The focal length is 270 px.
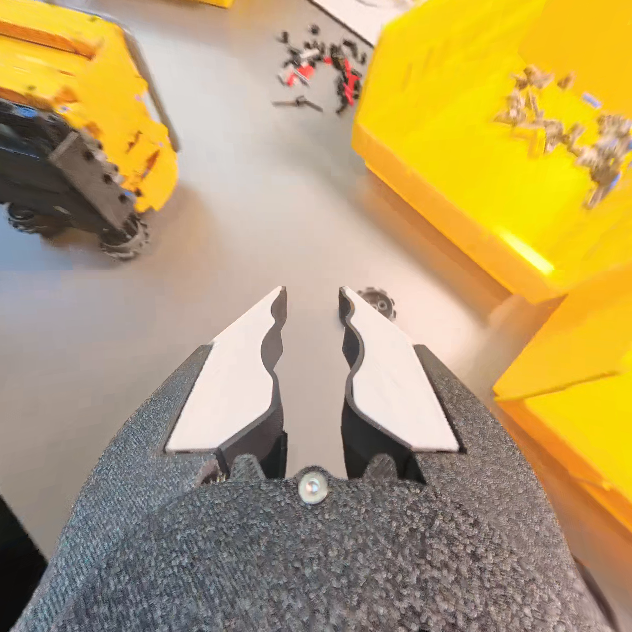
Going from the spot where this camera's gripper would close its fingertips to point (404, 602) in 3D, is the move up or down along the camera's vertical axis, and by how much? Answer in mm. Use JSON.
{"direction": "down", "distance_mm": 56}

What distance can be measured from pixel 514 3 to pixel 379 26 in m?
0.146

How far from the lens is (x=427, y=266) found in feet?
0.782

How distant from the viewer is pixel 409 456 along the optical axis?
0.063m

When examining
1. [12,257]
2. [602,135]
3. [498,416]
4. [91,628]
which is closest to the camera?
[91,628]

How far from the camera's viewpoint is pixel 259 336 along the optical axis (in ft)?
0.320

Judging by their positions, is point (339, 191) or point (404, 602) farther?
point (339, 191)

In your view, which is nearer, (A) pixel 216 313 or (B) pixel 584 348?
(B) pixel 584 348

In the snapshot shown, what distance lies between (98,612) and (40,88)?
0.229 metres

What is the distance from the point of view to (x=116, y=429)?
191mm

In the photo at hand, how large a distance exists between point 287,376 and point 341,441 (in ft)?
0.204

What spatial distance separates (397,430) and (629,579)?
10.31 inches

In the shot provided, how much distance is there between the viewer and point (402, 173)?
8.45 inches

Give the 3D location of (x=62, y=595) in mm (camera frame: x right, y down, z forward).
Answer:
(-40, 44, 42)

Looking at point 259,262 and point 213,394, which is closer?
point 213,394

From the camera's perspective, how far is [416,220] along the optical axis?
0.826 ft

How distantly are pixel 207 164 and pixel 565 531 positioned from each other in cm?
41.5

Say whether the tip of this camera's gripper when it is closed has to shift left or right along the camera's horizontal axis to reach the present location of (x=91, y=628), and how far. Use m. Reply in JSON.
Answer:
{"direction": "left", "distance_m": 0.031}

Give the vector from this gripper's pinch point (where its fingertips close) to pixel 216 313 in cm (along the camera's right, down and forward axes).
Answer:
(-8.2, 1.2, 6.6)

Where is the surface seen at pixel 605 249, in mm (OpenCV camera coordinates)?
(193, -44, 176)

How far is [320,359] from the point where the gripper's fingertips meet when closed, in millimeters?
76

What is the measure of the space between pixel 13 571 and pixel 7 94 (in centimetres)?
36.4

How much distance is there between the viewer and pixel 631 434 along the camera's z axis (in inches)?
7.89

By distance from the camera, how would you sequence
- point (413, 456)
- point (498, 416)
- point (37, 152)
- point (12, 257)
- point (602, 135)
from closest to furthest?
point (413, 456) < point (37, 152) < point (498, 416) < point (12, 257) < point (602, 135)

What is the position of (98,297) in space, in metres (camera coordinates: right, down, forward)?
(-0.179, -0.015, 0.218)

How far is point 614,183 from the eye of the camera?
26.3 centimetres

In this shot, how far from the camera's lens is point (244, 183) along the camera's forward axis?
256 millimetres
